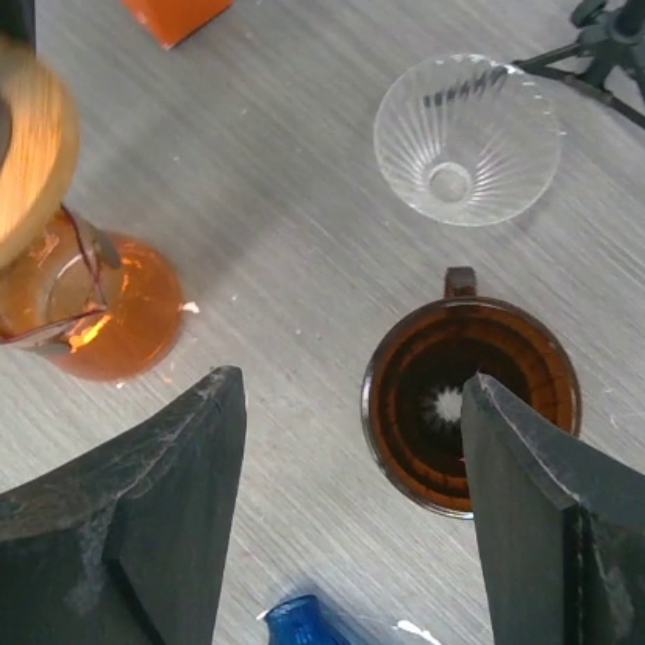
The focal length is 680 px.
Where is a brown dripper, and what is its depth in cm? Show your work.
Pixel: (467, 336)
Endpoints: (389, 479), (540, 323)
Size in pixels = √((540 - 389)² + (479 - 323)²) = 217 px
Actual size ≈ 10.5 cm
Depth = focal length · actual size / size in pixels = 680 · 10.5 / 217 = 32.9 cm
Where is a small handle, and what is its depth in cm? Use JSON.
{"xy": [463, 286], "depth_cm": 34.3}
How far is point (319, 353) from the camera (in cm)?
41.2
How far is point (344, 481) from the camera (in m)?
0.399
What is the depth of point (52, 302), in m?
0.282
